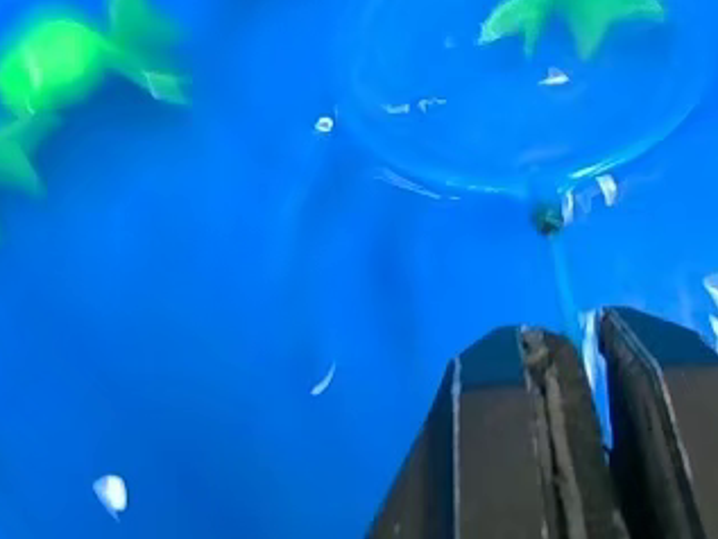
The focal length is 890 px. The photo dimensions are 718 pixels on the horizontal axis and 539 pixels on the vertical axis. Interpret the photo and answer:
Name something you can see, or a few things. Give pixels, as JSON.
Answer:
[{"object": "net", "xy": [531, 96]}]

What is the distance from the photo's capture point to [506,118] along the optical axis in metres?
0.158

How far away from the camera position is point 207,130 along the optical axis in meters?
0.175

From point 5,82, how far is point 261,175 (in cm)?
5.1

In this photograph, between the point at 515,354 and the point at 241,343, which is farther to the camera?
the point at 241,343

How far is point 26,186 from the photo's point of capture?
0.565 feet

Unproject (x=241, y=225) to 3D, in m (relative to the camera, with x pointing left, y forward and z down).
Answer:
(0.021, 0.166, -0.008)

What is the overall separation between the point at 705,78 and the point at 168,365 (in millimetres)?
106

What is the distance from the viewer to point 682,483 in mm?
60

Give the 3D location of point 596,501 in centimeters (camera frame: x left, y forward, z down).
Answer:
(-1.8, 6.4, 1.7)

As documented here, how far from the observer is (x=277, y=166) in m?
0.169

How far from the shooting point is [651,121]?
0.151 meters

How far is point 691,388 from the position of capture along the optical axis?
68mm

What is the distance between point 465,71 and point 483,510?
4.58 inches

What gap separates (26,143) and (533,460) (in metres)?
0.139

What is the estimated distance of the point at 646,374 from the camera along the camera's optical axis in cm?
7.0

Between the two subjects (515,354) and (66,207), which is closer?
(515,354)
